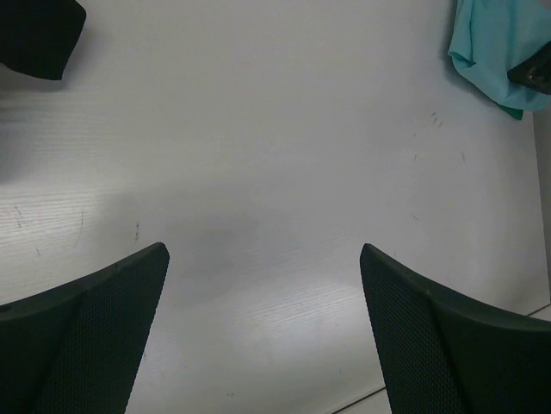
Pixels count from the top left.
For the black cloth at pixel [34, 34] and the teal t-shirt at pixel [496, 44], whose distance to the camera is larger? The teal t-shirt is farther.
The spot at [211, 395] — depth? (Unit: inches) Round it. It's about 16 in away.
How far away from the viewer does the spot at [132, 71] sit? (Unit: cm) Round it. Its depth is about 36 cm.
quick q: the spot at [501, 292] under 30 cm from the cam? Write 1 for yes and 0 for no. 0
